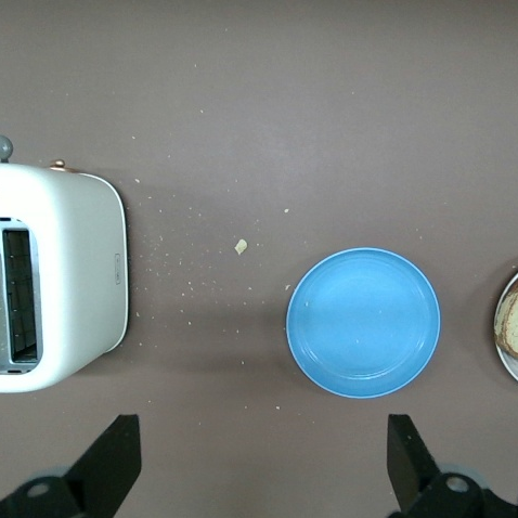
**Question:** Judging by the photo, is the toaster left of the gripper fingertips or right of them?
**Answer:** Left

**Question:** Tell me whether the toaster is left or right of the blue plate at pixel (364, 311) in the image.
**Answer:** Left

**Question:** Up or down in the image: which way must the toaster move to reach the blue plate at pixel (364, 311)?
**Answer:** Down

